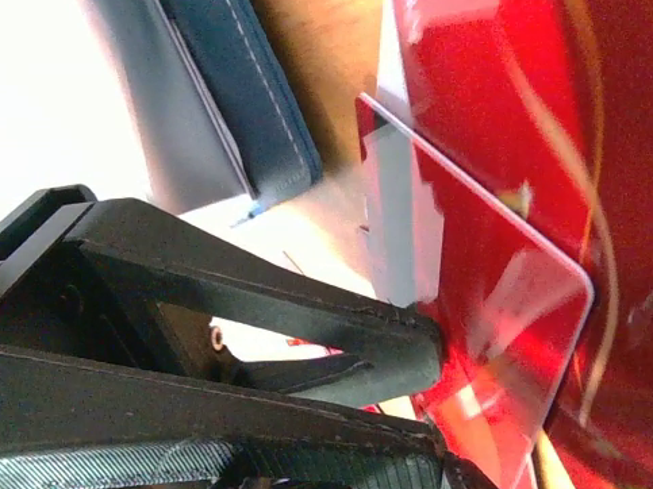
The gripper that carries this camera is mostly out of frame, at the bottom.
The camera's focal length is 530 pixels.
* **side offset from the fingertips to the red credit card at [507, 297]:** Right: 0.024 m.
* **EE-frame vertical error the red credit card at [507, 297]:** Up: 0.035 m.
